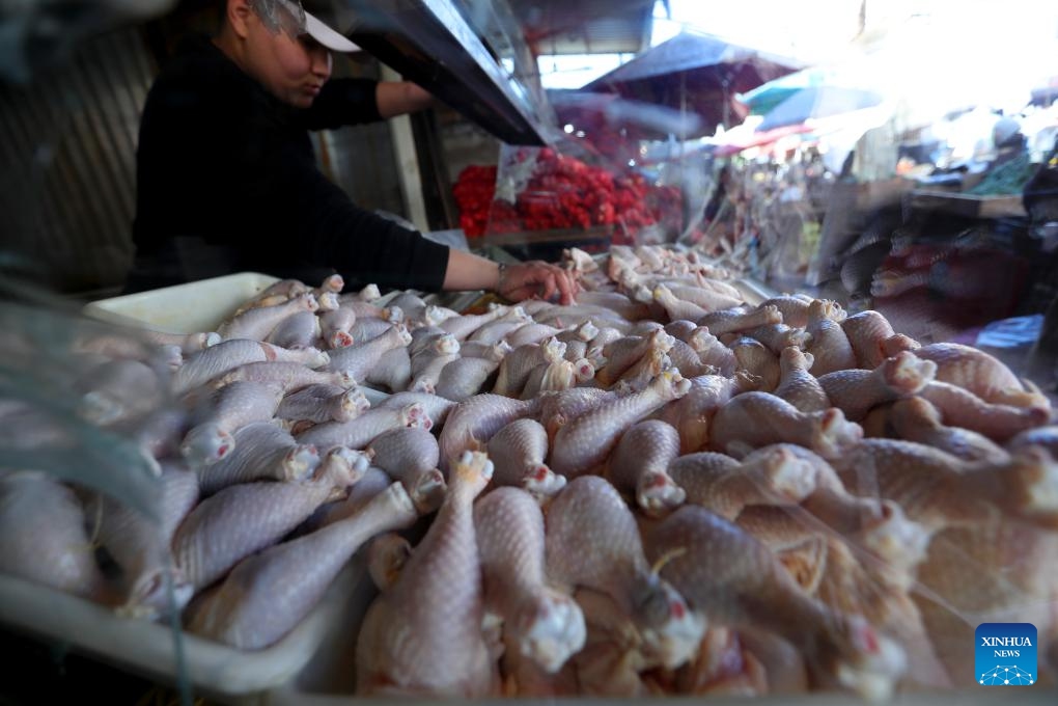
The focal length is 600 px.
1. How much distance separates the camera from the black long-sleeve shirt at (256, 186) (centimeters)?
About 104.7 cm
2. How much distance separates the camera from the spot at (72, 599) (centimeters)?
About 48.0 cm
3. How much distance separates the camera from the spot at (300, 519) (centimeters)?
About 54.2 cm
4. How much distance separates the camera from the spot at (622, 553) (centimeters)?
About 47.3 cm
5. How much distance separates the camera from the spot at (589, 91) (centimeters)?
About 147.6 cm
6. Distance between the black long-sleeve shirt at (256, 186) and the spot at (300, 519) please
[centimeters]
About 72.1 cm
